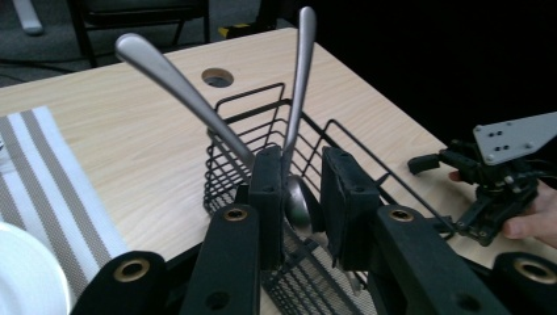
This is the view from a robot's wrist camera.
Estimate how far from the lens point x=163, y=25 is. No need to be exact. around 160 cm
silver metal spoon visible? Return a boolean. true
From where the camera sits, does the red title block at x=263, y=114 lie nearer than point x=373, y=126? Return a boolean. not in view
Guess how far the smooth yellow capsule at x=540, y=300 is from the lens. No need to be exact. can't see any smooth yellow capsule
